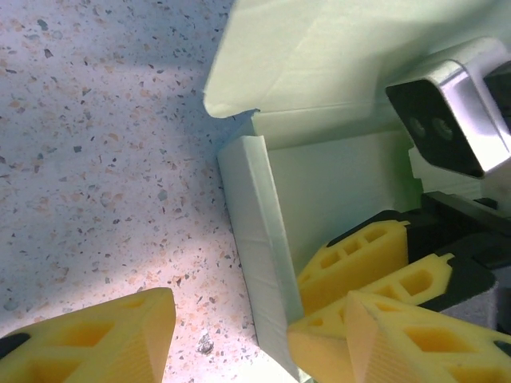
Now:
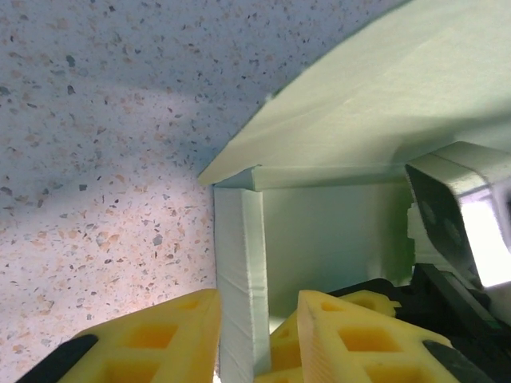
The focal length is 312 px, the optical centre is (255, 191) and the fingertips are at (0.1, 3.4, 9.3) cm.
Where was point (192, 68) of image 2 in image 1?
[164, 24]
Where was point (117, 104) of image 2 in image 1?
[98, 65]
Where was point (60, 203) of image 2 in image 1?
[57, 167]
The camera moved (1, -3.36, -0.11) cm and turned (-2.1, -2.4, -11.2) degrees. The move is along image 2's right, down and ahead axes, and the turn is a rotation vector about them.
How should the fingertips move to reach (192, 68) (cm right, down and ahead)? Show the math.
Match in image 1: (164, 24)
Lens distortion: small
Corrected for the turn = (164, 24) rotated by (2.1, 2.4, 11.2) degrees = (212, -3)
Disparity in y = -3 - 68 = -71 px
Pixels from centre = -3 - 191 = -194 px
Depth = (focal length * move down - pixels from centre * move ahead) / disparity = (312 * (-3.36) - (-194) * (-0.11)) / (-71) = (-1048.32 - 21.34) / (-71) = -1069.66 / (-71) = 15.1 cm
Right of the camera = (x - centre x) * depth / focal length = (192 - 255) * 15.1 / 312 = -3.0 cm
Down from the camera = (y - centre y) * depth / focal length = (68 - 191) * 15.1 / 312 = -6.0 cm
From the fingertips = (right, down, depth) - fingertips = (-3.0, -6.0, 15.1) - (0.1, 3.4, 9.3) = (-3.1, -9.4, 5.8) cm
Would closing now pinch that exact spot? no
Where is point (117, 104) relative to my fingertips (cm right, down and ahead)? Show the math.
Match in image 1: (98, 65)
Lens distortion: small
Corrected for the turn = (98, 65) rotated by (2.1, 2.4, 11.2) degrees = (140, 27)
Disparity in y = 27 - 104 = -77 px
Pixels from centre = 27 - 191 = -164 px
Depth = (focal length * move down - pixels from centre * move ahead) / disparity = (312 * (-3.36) - (-164) * (-0.11)) / (-77) = (-1048.32 - 18.04) / (-77) = -1066.36 / (-77) = 13.8 cm
Right of the camera = (x - centre x) * depth / focal length = (117 - 255) * 13.8 / 312 = -6.1 cm
Down from the camera = (y - centre y) * depth / focal length = (104 - 191) * 13.8 / 312 = -3.8 cm
From the fingertips = (right, down, depth) - fingertips = (-6.1, -3.8, 13.8) - (0.1, 3.4, 9.3) = (-6.2, -7.2, 4.5) cm
Would closing now pinch that exact spot? no
